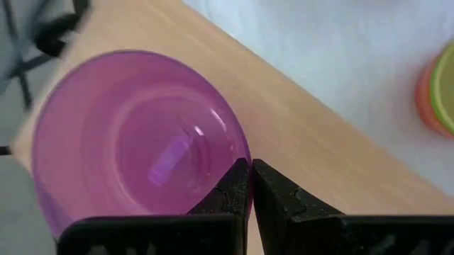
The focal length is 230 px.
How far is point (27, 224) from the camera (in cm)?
146.8
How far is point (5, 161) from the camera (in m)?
1.55
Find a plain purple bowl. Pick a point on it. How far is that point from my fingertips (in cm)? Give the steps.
Where the fingertips would meet: pixel (250, 169), depth ≈ 11.0 cm
Plain purple bowl: pixel (139, 144), depth ≈ 13.4 cm
Forward = object depth - fingertip depth = 13.4 - 11.0 = 2.4 cm
Right of the fingertips ≈ -6.3 cm
Down from the fingertips ≈ -1.0 cm
Total distance = sqrt(forward^2 + right^2 + down^2) = sqrt(2.4^2 + (-6.3)^2 + (-1.0)^2) = 6.8 cm
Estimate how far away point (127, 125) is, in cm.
13.4
